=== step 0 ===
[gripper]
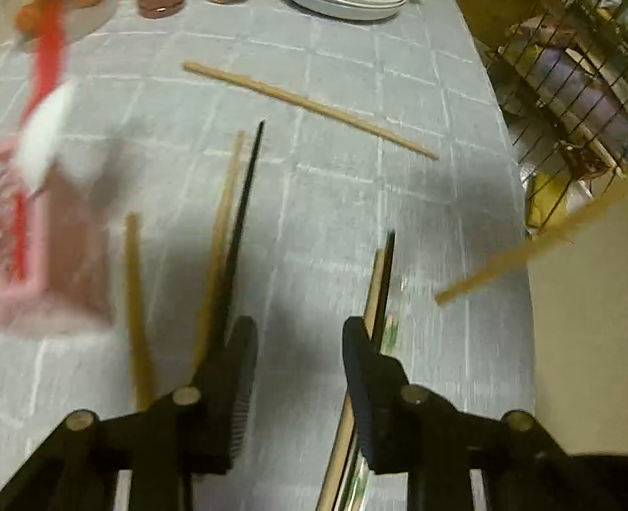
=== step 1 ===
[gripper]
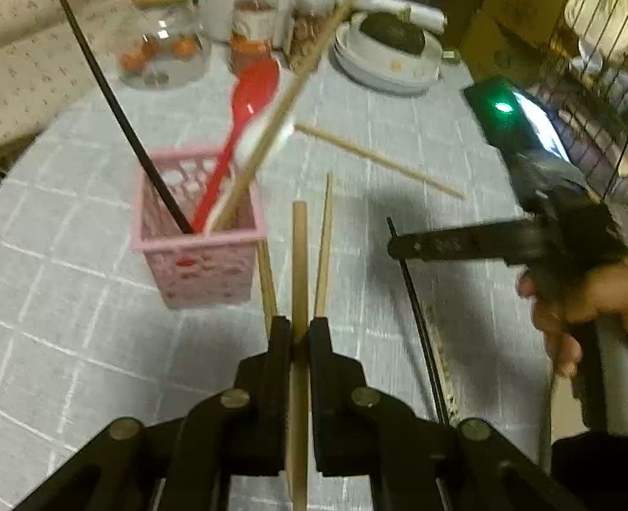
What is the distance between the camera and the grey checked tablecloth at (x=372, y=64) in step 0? 0.320 metres
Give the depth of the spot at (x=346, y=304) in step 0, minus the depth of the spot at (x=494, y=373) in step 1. -0.062 metres
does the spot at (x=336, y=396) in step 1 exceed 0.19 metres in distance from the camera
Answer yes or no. no
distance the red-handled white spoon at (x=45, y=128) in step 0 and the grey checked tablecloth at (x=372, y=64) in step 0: 0.312 metres
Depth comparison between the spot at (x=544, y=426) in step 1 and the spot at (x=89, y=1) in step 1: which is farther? the spot at (x=89, y=1) in step 1
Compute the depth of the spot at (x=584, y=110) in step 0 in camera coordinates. 0.361 metres
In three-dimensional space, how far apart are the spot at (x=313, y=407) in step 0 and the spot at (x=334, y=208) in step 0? 0.134 metres
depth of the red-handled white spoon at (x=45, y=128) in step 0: 0.091 metres
